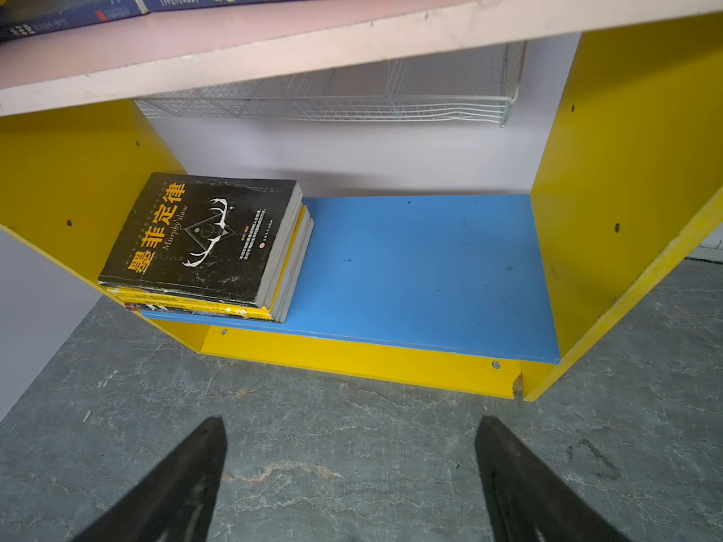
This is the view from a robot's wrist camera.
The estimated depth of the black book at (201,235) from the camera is 0.341 m.
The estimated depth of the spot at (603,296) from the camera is 0.221 m.
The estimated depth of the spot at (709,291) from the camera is 0.434 m.
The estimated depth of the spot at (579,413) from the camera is 0.384 m.
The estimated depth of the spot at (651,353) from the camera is 0.405 m.
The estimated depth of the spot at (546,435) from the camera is 0.377 m.
